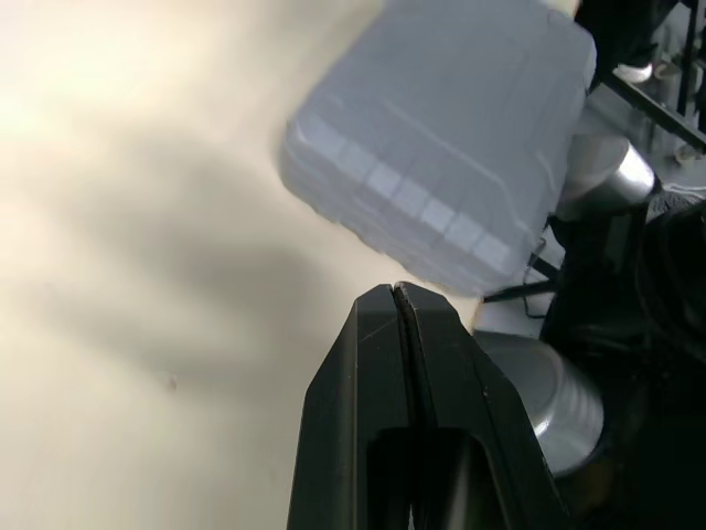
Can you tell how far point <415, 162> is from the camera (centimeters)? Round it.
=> Somewhere near 17 cm.
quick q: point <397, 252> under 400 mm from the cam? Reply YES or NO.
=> YES.
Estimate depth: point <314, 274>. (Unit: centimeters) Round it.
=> Close to 19 cm.
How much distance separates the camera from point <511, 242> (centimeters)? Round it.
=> It's about 18 cm away.
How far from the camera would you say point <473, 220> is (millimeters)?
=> It's about 174 mm away.
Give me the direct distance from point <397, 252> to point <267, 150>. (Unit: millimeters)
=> They're about 75 mm apart.
